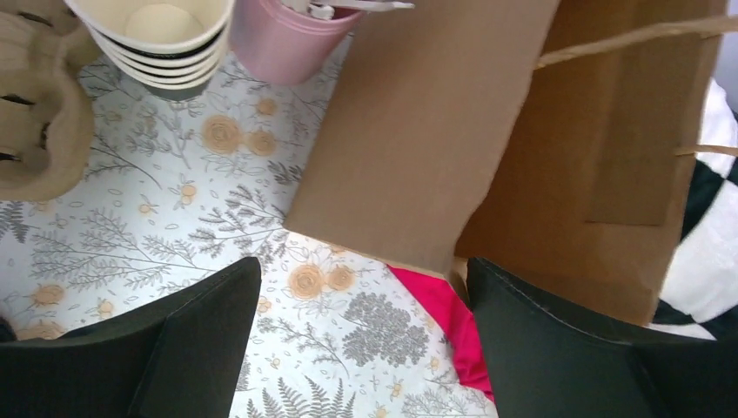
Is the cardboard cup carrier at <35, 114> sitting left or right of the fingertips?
Left
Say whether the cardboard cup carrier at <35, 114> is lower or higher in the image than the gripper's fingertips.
Higher
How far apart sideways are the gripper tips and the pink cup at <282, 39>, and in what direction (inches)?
Left: 2.7 inches
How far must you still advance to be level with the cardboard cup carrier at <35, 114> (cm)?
~16.5 centimeters
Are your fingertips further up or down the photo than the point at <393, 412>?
Up
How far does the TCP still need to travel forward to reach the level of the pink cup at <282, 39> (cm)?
~21.3 centimeters
